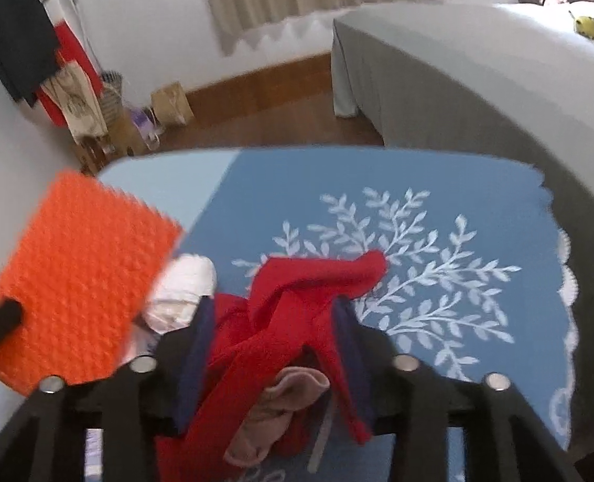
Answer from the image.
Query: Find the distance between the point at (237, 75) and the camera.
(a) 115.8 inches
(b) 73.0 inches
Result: (b)
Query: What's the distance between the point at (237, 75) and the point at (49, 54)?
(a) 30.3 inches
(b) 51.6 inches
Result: (b)
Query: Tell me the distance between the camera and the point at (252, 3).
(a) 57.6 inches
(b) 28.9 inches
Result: (a)
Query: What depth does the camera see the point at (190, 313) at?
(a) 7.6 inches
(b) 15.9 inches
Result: (a)
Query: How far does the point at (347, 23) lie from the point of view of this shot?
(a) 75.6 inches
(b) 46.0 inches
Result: (b)
